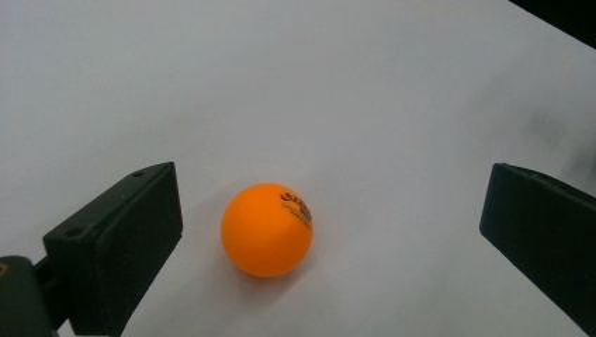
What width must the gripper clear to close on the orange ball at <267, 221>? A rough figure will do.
4 cm.
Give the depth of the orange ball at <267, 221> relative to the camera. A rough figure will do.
12 cm.
